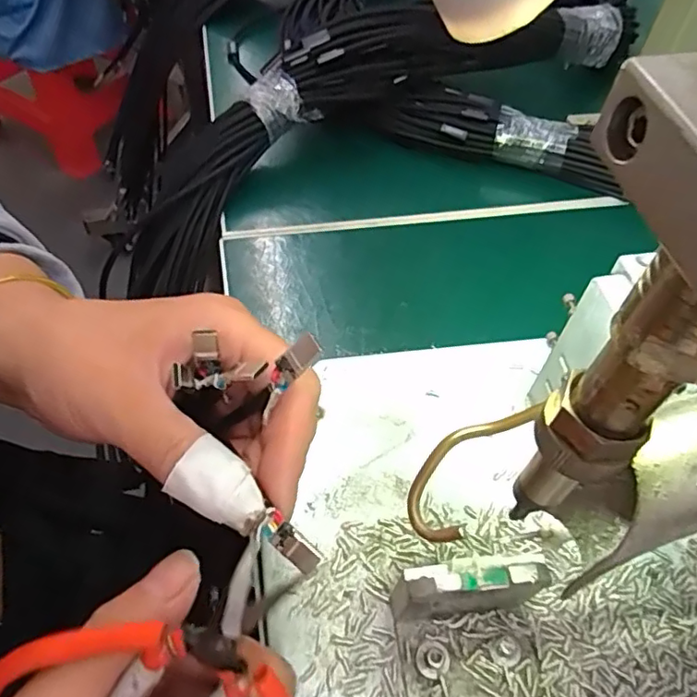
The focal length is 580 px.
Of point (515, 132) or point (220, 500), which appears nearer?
point (220, 500)

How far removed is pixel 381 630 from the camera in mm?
220

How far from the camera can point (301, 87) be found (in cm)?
37.9

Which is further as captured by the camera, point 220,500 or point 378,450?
point 378,450

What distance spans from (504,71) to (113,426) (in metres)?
0.41

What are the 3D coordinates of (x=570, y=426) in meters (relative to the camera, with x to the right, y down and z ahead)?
(0.043, 0.015, 0.113)

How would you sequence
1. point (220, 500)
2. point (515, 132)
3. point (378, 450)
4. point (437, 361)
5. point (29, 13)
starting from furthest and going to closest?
point (29, 13) > point (515, 132) > point (437, 361) > point (378, 450) > point (220, 500)

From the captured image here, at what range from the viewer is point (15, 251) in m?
0.26

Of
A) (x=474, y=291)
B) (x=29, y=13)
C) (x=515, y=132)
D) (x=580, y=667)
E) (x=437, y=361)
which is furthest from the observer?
(x=29, y=13)

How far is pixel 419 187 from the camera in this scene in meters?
0.44

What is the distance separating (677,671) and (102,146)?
1.64 metres

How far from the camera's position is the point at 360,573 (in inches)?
9.12

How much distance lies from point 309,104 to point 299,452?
281 millimetres

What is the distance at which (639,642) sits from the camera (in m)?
0.22

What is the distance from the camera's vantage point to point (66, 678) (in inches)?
5.94

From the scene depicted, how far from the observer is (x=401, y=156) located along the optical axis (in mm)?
431

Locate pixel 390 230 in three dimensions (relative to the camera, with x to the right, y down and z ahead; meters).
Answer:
(0.027, -0.076, 0.374)

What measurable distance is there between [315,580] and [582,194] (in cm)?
32.0

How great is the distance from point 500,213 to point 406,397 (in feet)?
0.57

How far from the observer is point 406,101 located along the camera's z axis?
41.0cm

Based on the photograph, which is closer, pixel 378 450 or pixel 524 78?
pixel 378 450

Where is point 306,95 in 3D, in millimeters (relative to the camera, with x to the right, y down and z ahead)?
(-28, -165, 379)

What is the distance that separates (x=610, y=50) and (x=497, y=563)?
1.457ft
